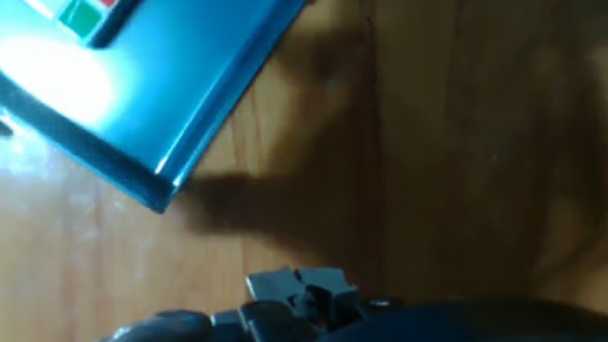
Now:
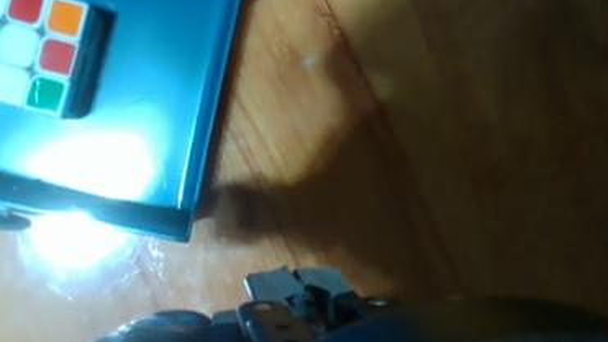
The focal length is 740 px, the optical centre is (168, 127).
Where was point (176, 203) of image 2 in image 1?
[155, 168]
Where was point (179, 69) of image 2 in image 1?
[209, 43]
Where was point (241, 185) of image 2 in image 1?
[224, 176]
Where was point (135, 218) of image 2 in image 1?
[115, 168]
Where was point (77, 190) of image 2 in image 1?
[66, 117]
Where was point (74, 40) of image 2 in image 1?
out of view
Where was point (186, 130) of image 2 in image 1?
[192, 102]
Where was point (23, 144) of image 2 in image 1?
[31, 53]
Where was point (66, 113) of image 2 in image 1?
[91, 42]
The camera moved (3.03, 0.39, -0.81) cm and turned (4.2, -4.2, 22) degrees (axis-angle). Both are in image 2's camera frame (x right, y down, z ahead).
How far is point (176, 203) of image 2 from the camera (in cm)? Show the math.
In image 1: (155, 168)
Lens distortion: small
Without the rotation = (155, 168) rotated by (-4.2, 4.2, -22) degrees = (235, 213)
Disparity in x = 235 - 176 = 59 px
Pixels from centre = 235 - 168 = 67 px
Depth = (focal length · move right - pixels from centre · move ahead) / disparity = (740 · 3.03 - 67 · (-0.81)) / 59 = (2242.2 - (-54.27)) / 59 = 2296.47 / 59 = 38.9 cm
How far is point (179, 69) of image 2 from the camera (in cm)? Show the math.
In image 1: (209, 43)
Lens distortion: small
Without the rotation = (209, 43) rotated by (-4.2, 4.2, -22) degrees = (238, 77)
Disparity in x = 238 - 179 = 59 px
Pixels from centre = 238 - 168 = 70 px
Depth = (focal length · move right - pixels from centre · move ahead) / disparity = (740 · 3.03 - 70 · (-0.81)) / 59 = (2242.2 - (-56.7)) / 59 = 2298.9 / 59 = 39.0 cm
